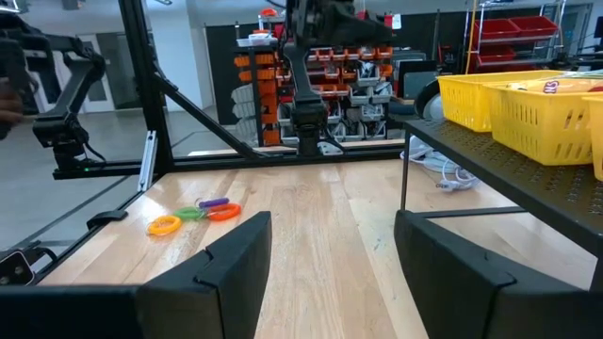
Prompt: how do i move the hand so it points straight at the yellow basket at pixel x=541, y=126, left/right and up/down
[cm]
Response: right: 17.2, up: 0.7

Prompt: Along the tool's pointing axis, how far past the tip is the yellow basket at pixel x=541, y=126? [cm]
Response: 13.2

